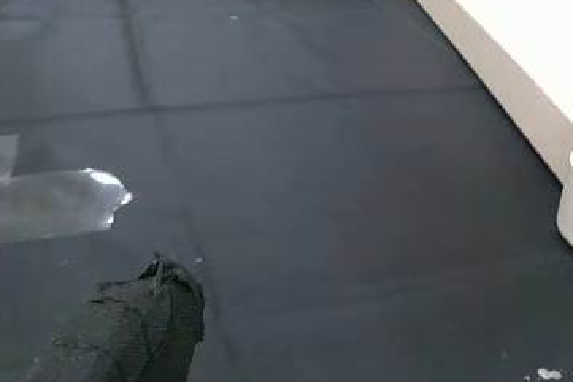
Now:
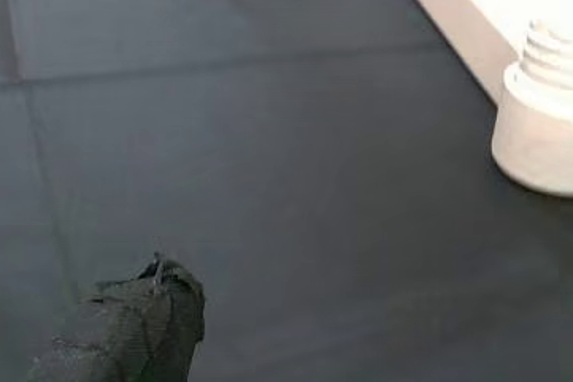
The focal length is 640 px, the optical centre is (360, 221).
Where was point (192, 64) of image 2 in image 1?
[280, 97]
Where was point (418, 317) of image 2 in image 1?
[443, 280]
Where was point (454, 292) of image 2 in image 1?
[472, 265]
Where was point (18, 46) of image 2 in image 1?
[147, 81]
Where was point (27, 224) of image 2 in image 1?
[163, 205]
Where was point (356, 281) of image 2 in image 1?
[399, 254]
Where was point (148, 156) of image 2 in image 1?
[247, 163]
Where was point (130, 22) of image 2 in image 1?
[232, 64]
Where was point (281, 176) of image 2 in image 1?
[347, 181]
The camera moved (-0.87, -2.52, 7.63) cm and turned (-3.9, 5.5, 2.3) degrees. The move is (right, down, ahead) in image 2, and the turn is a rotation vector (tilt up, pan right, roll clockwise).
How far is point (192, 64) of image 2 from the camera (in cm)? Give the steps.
In image 1: (280, 97)
Lens distortion: small
With the camera's turn undone = (280, 97) rotated by (3.9, -5.5, -2.3) degrees = (209, 53)
Disparity in x = 209 - 192 = 17 px
Pixels from centre = 209 - 360 = -151 px
Depth = (focal length · move right - pixels from centre · move ahead) / disparity = (640 · (-0.87) - (-151) · 7.63) / 17 = (-556.8 - (-1152.13)) / 17 = 595.33 / 17 = 35.0 cm
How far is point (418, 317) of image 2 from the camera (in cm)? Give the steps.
In image 1: (443, 280)
Lens distortion: small
With the camera's turn undone = (443, 280) rotated by (3.9, -5.5, -2.3) degrees = (382, 234)
Disparity in y = 234 - 317 = -83 px
Pixels from centre = 234 - 221 = 13 px
Depth = (focal length · move down - pixels from centre · move ahead) / disparity = (640 · (-2.52) - 13 · 7.63) / (-83) = (-1612.8 - 99.19) / (-83) = -1711.99 / (-83) = 20.6 cm
